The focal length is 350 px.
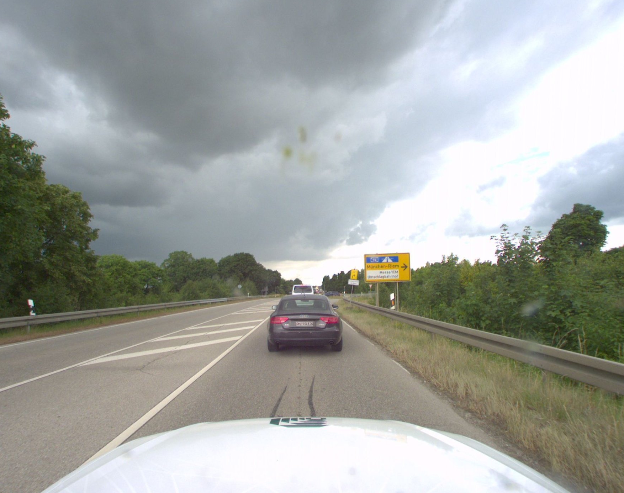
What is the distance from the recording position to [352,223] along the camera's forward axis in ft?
61.4

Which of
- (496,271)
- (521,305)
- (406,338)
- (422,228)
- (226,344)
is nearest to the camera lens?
(521,305)

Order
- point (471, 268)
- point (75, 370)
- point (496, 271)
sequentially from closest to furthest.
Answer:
point (75, 370), point (496, 271), point (471, 268)

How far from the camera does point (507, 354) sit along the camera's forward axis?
510 centimetres

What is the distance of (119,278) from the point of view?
5797cm

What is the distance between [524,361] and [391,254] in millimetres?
13954

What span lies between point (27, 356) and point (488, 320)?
455 inches

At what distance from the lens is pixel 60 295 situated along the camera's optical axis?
52.3 feet

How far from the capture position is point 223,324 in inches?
594

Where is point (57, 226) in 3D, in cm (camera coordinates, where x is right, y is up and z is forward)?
(-1658, 127, 2187)

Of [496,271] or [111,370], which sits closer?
[111,370]

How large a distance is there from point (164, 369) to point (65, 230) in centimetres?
1932

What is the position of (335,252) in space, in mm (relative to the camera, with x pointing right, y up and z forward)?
(1227, -365, 18780)

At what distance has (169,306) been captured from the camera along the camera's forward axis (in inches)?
927

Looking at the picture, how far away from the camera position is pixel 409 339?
8.51 metres

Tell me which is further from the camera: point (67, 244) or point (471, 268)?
point (471, 268)

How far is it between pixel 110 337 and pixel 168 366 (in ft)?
18.6

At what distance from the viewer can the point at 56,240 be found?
20.2 meters

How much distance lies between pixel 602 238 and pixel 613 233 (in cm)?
84

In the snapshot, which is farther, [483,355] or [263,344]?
[263,344]

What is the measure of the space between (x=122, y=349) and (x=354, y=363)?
20.0 feet

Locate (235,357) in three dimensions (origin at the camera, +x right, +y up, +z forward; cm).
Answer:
(-173, -248, 744)

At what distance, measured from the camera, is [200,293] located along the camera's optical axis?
119ft
